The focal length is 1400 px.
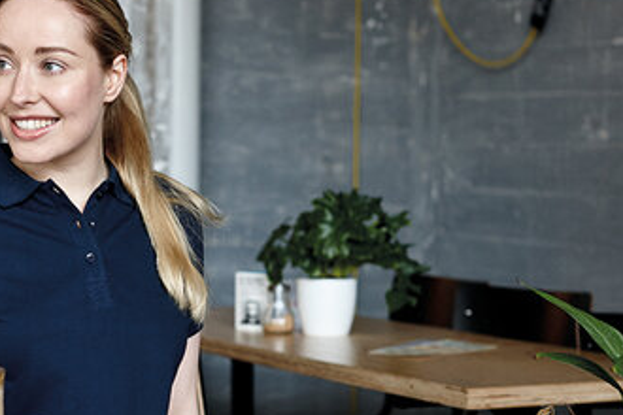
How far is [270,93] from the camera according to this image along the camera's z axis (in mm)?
5065

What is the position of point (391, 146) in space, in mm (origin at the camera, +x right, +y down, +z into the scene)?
(299, -229, 5291)

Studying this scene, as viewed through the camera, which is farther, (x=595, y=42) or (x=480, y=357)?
(x=595, y=42)

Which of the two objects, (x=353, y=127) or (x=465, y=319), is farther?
(x=353, y=127)

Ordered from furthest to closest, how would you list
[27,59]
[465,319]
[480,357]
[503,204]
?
[503,204] → [465,319] → [480,357] → [27,59]

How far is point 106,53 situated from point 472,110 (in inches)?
135

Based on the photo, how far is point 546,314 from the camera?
12.6 feet

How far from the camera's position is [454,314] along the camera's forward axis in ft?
13.7

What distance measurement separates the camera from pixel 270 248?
4.03m

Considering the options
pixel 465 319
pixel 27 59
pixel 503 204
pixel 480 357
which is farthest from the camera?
pixel 503 204

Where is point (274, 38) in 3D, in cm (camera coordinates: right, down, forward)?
(-13, -61, 507)

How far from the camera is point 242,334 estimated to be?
13.0 feet

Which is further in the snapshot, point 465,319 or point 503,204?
point 503,204

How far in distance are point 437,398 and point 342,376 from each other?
391 millimetres

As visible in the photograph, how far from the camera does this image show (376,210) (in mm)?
3941

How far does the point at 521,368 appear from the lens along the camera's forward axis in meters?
3.25

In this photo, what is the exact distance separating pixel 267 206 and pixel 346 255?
1179 mm

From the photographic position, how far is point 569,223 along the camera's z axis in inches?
184

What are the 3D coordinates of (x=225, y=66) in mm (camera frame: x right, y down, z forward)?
(-305, -498, 4988)

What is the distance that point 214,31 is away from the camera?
4963 millimetres

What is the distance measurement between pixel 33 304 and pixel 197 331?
0.92 ft

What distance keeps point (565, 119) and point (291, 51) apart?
103cm

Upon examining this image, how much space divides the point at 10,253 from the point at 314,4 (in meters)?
3.53
